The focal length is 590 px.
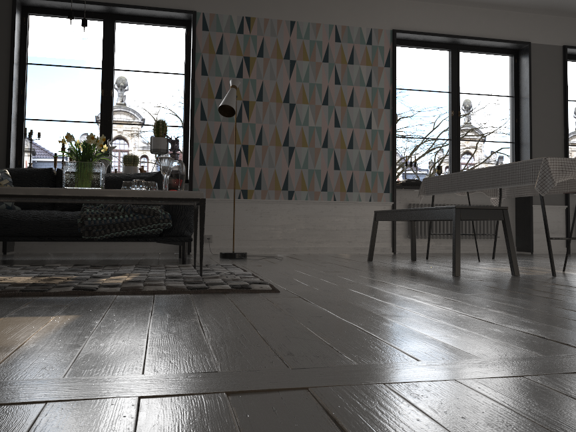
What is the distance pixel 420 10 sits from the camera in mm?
6890

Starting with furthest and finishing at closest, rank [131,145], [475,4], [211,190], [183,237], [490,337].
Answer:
[131,145]
[475,4]
[211,190]
[183,237]
[490,337]

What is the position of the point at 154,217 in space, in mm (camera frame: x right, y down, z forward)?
(-1017, 8, 4539)

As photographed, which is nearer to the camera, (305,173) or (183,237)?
(183,237)

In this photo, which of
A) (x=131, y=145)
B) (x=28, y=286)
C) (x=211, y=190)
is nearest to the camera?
(x=28, y=286)

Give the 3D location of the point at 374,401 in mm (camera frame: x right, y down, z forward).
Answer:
(156, 335, 1074)

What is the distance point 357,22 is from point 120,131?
31481 millimetres

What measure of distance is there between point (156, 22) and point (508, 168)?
13.7ft

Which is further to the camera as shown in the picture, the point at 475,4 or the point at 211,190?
the point at 475,4

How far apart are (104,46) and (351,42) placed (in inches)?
108

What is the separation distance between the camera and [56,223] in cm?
443

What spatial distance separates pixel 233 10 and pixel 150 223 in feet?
9.98

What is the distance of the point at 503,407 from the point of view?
1044mm

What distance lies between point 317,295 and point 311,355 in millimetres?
1201

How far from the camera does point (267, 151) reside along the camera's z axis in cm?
649

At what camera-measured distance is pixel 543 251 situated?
23.5 ft

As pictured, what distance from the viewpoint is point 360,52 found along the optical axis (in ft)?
22.1

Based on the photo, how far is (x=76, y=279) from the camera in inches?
125

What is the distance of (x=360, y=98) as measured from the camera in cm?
672

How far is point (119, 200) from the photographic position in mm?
3307

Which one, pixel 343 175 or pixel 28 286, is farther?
pixel 343 175

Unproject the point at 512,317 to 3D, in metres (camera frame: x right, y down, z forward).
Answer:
(0.79, 0.36, 2.08)

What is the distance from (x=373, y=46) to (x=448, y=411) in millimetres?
6229
